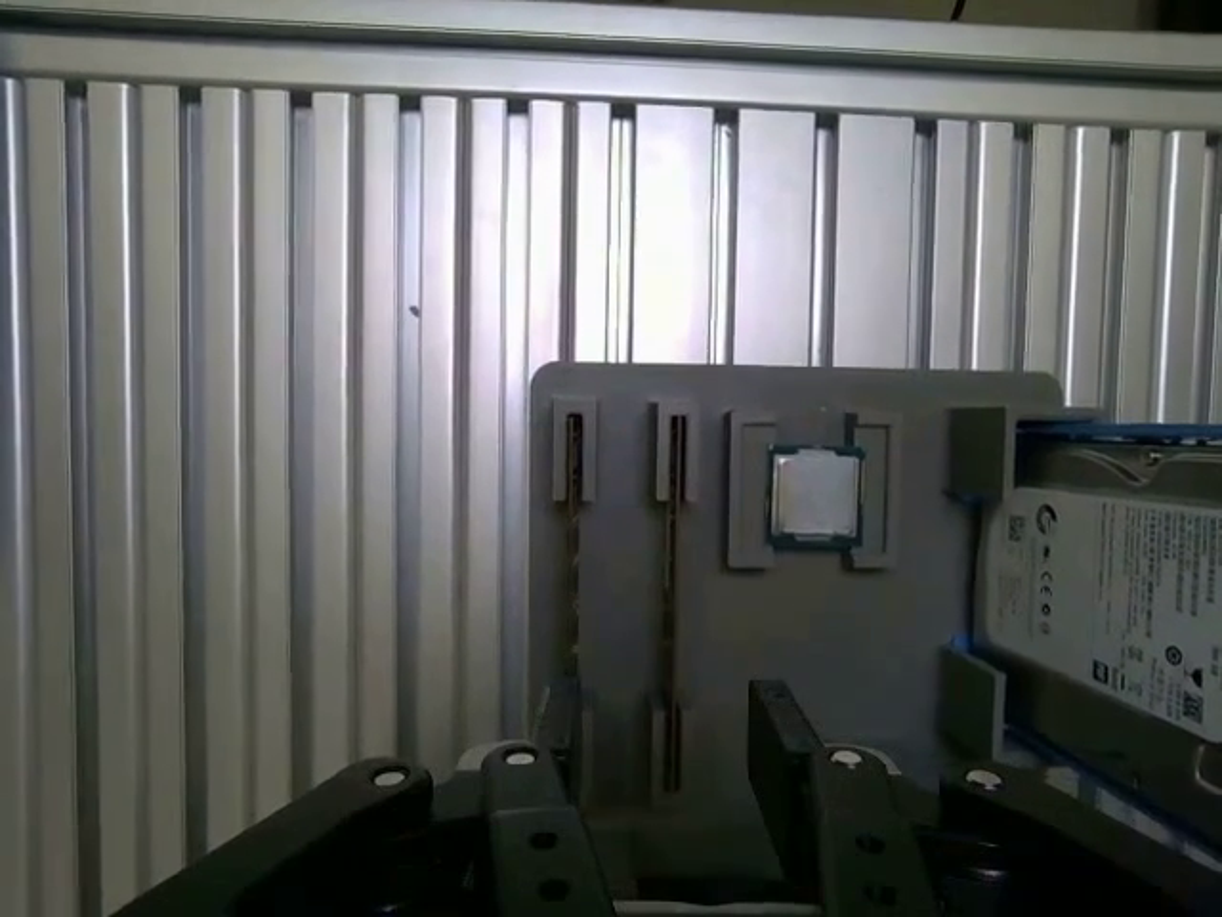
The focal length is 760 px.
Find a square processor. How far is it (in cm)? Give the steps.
Pixel: (816, 478)
Edge pixels: (814, 547), (817, 447)
Size in the image = √((817 − 814)² + (547 − 447)²) = 100 px
Physical size ≈ 3.6 cm
Distance from the camera = focal length × physical size / size in the image = 760 × 3.6 / 100 = 27.4 cm
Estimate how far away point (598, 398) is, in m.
0.277
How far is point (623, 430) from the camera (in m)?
0.278
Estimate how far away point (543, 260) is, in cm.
28.4
